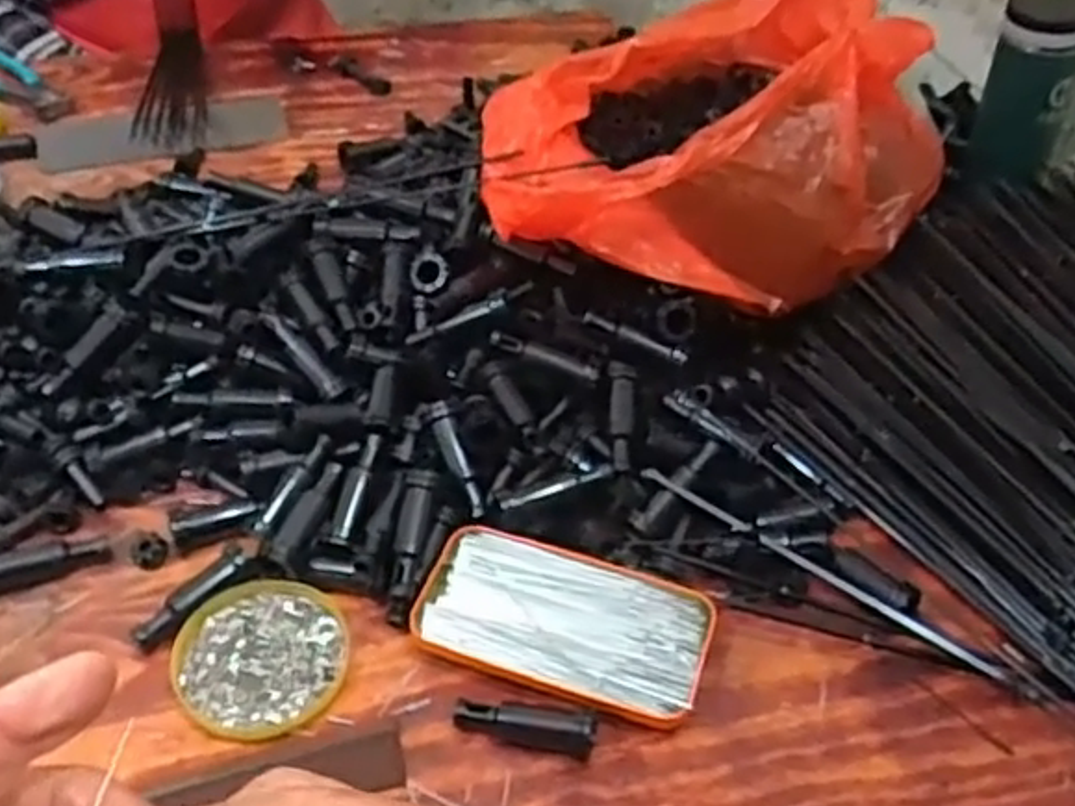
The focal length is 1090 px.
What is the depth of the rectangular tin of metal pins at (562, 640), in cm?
55.0
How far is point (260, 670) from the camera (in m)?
0.54
